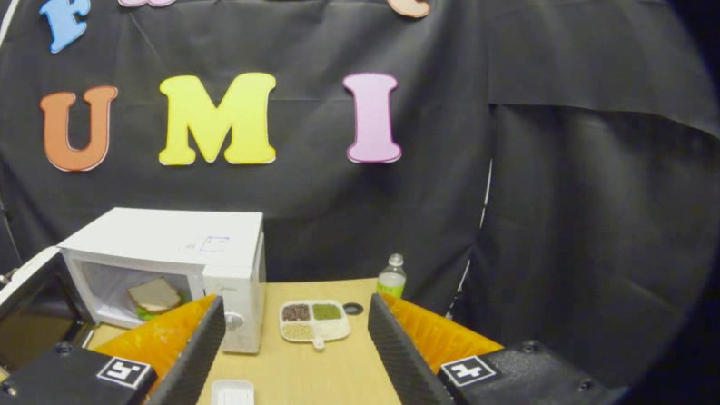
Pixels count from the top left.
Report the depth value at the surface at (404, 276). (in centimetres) Roughly 61.1 centimetres.
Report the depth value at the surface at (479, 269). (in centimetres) Roughly 104.6 centimetres.
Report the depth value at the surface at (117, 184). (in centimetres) Roughly 65.3 centimetres.
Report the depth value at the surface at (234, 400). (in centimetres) Roughly 35.1 centimetres.
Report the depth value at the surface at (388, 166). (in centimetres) Roughly 89.8 centimetres.
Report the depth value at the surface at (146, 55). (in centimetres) Roughly 58.4 centimetres.
